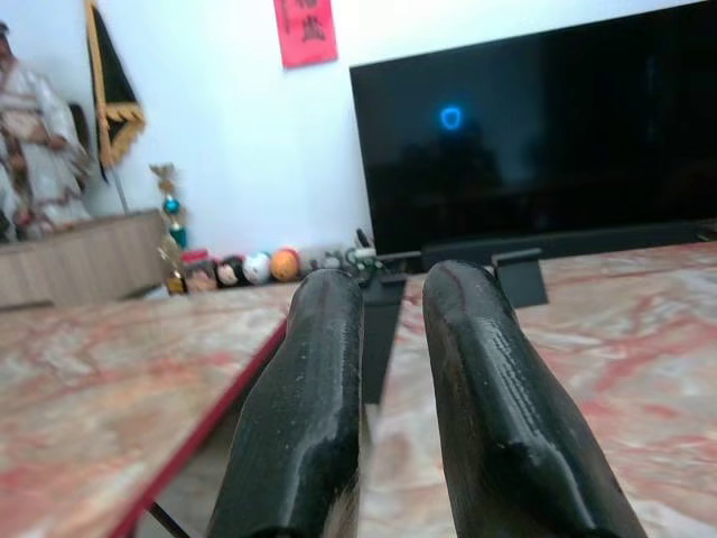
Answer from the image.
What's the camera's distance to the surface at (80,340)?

86.1 cm

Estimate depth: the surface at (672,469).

31.0 cm

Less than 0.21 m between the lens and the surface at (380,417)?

no

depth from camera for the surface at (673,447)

32.9 cm

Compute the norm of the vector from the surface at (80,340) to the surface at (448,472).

95.9 cm

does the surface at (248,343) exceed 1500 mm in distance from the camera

no

